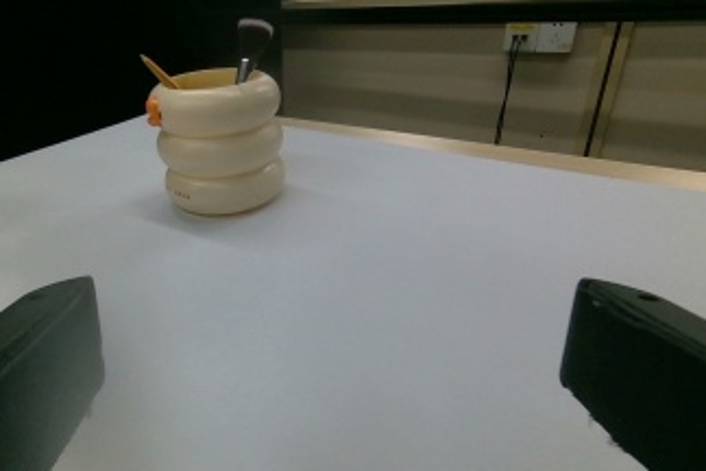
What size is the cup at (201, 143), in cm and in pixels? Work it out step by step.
Physical size ≈ 9.7 cm
Endpoints: (158, 148), (281, 134)
Size in the image = √((281 − 158)² + (148 − 134)²) = 124 px
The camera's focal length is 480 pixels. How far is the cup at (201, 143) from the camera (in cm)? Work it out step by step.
Depth = focal length × physical size ÷ size in the image = 480 × 9.7 ÷ 124 = 37.5 cm
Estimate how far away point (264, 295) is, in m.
0.285
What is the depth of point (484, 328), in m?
0.244
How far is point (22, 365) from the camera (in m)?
0.064
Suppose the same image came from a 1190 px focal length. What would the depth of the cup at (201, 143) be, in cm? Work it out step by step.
Depth = focal length × physical size ÷ size in the image = 1190 × 9.7 ÷ 124 = 93.1 cm
